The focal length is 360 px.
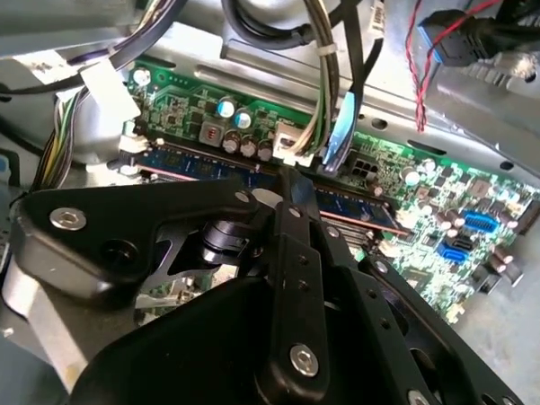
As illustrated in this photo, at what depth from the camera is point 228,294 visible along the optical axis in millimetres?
80

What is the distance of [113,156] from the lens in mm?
202

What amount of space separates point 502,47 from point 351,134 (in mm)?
63

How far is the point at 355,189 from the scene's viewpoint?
0.200m

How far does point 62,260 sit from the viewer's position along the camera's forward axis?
0.063 meters

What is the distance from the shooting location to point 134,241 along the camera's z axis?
7.3 centimetres

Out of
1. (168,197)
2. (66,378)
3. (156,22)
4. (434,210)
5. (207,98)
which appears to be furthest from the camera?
(434,210)

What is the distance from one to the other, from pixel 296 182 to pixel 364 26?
9.1cm

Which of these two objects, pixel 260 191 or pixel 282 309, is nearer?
pixel 282 309

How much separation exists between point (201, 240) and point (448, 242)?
170 mm

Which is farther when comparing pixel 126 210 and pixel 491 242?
pixel 491 242

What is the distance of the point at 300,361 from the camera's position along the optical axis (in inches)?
2.42

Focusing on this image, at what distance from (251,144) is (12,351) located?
0.454ft

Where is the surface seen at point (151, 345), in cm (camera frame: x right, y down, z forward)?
(-2.0, 2.4, 6.1)

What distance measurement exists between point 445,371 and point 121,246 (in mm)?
82

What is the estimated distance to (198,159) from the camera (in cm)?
17.6

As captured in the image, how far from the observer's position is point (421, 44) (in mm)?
178

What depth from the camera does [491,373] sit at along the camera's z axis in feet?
0.281

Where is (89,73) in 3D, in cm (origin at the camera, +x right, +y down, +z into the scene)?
(-7.3, -5.2, 14.4)

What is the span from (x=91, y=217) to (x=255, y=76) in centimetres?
13.3

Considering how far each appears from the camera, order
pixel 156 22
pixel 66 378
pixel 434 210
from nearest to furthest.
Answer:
pixel 66 378 < pixel 156 22 < pixel 434 210

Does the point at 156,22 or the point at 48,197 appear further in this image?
the point at 156,22

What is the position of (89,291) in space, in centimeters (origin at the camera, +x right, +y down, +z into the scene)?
(-3.3, 1.6, 6.5)
